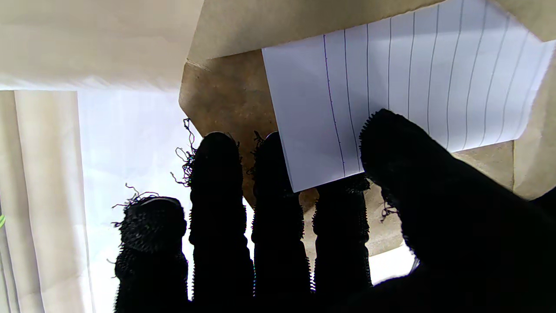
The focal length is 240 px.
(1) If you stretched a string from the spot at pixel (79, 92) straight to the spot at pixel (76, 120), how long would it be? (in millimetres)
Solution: 45 mm
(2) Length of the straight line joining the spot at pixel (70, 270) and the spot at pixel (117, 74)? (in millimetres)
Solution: 365 mm
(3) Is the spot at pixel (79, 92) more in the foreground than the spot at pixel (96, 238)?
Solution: yes
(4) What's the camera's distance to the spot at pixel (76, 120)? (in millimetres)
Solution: 383 mm
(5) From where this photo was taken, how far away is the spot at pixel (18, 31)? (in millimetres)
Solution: 334 mm
